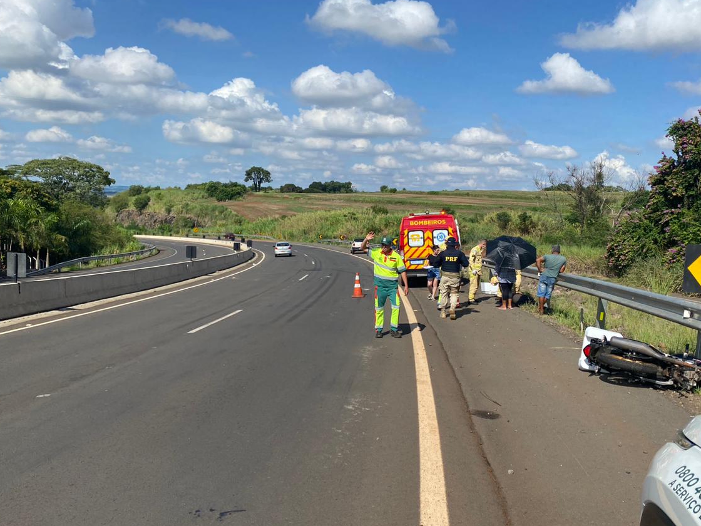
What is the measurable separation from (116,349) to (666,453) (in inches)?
358

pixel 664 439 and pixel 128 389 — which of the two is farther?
pixel 128 389

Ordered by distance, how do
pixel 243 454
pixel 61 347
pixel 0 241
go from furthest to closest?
pixel 0 241, pixel 61 347, pixel 243 454

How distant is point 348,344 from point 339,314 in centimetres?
423

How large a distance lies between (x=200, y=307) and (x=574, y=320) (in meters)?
9.16

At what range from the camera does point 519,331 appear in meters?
12.0

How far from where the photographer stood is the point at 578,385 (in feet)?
25.2

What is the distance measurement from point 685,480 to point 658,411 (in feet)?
14.6

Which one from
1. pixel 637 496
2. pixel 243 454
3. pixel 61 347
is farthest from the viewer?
pixel 61 347

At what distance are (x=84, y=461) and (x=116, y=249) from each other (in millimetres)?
58891

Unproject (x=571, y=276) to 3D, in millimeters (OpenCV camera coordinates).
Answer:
(4659, 285, 13480)

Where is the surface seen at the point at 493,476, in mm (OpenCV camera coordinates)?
(1091, 1631, 4872)

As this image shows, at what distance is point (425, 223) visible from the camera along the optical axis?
21372mm

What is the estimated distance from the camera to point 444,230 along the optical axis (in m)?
21.3

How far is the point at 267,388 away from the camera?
7.61 metres

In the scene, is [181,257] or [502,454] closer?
[502,454]

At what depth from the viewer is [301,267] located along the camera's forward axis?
1401 inches

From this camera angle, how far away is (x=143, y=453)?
5364 millimetres

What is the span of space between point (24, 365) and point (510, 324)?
8759mm

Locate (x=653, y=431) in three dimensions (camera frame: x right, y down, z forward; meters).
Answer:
(2.78, 1.54, 5.84)

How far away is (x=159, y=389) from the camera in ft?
24.9

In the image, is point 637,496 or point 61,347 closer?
point 637,496

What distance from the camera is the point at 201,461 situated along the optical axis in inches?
203
